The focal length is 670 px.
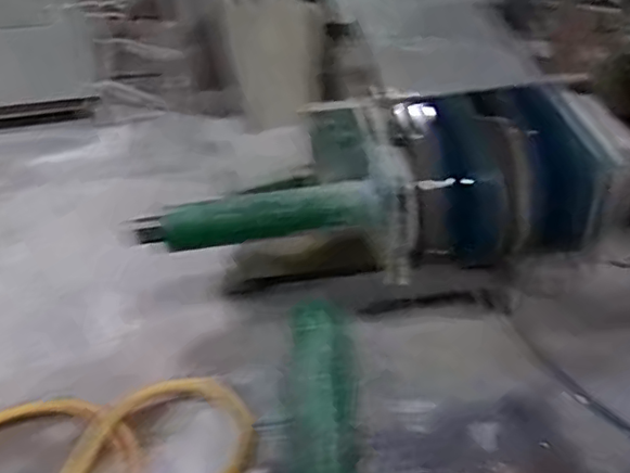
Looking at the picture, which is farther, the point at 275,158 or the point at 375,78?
the point at 275,158

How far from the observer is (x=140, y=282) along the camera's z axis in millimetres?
1825

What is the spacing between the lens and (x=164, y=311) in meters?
1.841

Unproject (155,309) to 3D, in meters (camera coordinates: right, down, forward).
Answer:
(-0.434, 0.199, 1.836)

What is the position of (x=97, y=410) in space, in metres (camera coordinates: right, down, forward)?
(-0.517, 0.413, 1.597)

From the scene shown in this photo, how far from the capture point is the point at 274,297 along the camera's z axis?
72.79 inches

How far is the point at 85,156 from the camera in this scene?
86.98 inches

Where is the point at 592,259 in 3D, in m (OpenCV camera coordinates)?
(0.595, 0.050, 1.444)

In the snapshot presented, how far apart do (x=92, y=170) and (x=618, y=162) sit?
1.629 m

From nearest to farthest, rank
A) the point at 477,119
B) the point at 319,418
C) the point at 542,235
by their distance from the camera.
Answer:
the point at 319,418
the point at 477,119
the point at 542,235

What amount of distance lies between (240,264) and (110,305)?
0.381 m

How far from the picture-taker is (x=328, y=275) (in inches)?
69.69

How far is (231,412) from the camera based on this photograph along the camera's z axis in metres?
1.597

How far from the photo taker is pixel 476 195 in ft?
3.872

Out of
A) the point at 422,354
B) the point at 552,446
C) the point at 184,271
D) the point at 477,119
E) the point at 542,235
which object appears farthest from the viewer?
the point at 184,271

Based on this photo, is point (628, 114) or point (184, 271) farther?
point (184, 271)

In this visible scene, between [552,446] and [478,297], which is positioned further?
[478,297]

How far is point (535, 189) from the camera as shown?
1.229 metres

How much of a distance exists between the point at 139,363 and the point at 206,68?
1.255 m

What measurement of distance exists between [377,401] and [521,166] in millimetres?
681

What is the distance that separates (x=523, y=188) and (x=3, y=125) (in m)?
2.140

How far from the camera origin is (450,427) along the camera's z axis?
1449 mm

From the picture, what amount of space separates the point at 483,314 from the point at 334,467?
1128 mm
